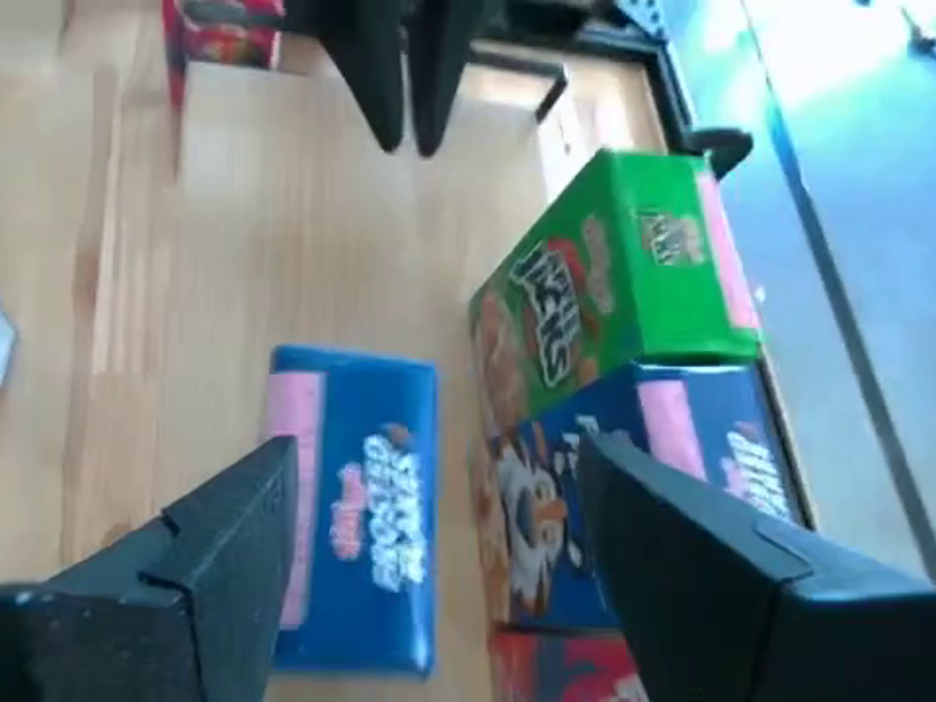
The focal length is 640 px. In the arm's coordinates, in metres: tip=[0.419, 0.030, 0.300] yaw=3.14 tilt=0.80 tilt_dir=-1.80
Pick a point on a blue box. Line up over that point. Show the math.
Blue box: at (351, 502)
Spot straight below the gripper: (398, 499)
Error right in the picture ≈ -0.011 m
Error up in the picture ≈ -0.001 m
Picture right, in the arm's axes = (cos(yaw), sin(yaw)) = (cos(3.14), sin(3.14)) = (-1.000, 0.002)
Picture up, in the arm's axes = (-sin(yaw), cos(yaw)) = (-0.002, -1.000)
Move = error right × picture right + error up × picture up = -0.011 × (-1.000, 0.002) + (-0.001) × (-0.002, -1.000) = (0.011, 0.001) m
Target = tip + move = (0.419, 0.030) + (0.011, 0.001) = (0.430, 0.031) m
Length of the move = √(0.011² + 0.001²) = 0.011 m
Lined up to begin with (within 0.02 m)? 0.011 < 0.02, so yes
